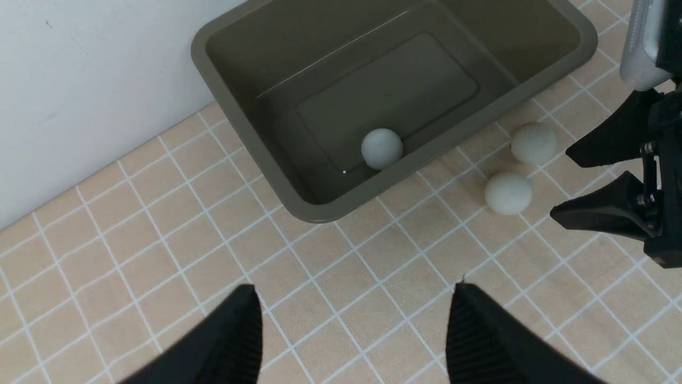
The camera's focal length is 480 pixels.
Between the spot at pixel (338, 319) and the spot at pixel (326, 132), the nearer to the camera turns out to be the spot at pixel (338, 319).
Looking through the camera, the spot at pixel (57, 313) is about 17.6 inches away.
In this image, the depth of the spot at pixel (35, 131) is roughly 17.0 inches.
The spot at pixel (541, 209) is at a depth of 17.8 inches.
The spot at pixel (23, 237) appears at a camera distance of 19.0 inches.
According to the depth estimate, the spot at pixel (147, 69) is 17.8 inches from the camera.
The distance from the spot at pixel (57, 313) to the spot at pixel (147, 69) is 9.5 inches.
